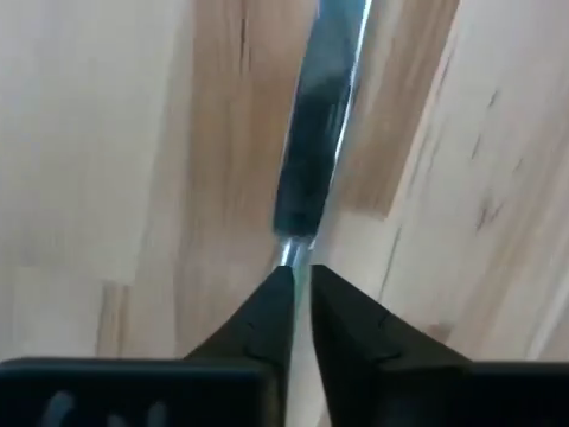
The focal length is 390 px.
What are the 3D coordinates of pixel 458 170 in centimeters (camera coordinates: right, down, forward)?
(6.6, -1.6, 14.8)

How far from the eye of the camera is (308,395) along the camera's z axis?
0.559ft

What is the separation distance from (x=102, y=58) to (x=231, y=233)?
0.07m

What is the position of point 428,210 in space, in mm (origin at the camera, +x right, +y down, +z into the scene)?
(56, -1, 151)

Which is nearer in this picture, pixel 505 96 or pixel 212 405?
pixel 212 405

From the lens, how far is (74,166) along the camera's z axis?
0.436 feet

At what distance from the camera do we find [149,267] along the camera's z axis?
0.15 meters

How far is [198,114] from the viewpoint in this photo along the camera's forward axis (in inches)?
5.22

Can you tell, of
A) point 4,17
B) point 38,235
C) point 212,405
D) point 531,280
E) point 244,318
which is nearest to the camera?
point 212,405

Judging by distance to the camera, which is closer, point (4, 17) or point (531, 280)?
point (4, 17)

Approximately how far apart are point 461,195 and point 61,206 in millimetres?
151

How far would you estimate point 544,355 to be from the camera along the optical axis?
0.580ft

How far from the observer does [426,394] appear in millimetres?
45

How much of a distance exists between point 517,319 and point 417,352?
137mm

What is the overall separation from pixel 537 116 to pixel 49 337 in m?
0.21

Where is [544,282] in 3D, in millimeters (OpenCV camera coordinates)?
(110, 30, 166)

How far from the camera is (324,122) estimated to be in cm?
13.7

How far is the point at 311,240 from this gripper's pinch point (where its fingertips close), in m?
0.04

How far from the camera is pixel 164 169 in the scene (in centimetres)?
13.7

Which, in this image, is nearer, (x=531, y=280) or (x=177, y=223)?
(x=177, y=223)

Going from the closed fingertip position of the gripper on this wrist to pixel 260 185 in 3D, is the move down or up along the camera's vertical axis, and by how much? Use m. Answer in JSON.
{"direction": "up", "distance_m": 0.030}

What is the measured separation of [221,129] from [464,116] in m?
0.09

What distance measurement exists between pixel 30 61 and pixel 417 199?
144 millimetres

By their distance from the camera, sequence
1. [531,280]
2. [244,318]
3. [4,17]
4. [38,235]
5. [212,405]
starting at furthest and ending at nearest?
[531,280] > [38,235] > [4,17] > [244,318] > [212,405]

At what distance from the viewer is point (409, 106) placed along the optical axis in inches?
5.48

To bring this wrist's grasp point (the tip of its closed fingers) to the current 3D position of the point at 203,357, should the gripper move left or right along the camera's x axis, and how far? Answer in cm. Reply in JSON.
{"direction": "left", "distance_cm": 1.9}

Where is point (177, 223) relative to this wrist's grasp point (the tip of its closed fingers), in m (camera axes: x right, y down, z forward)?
(-0.046, -0.016, 0.033)
